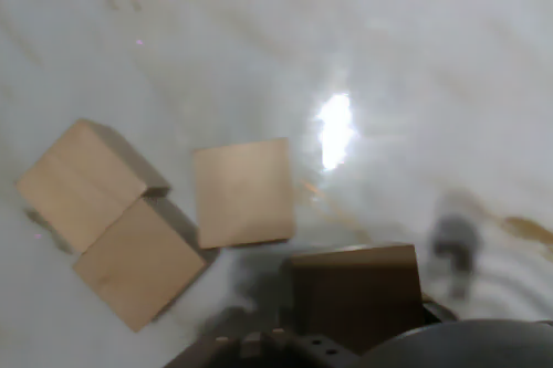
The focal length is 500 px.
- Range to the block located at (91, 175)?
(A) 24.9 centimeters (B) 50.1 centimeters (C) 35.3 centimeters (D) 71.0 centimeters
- (A)
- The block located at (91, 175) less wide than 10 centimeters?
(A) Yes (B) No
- (A)
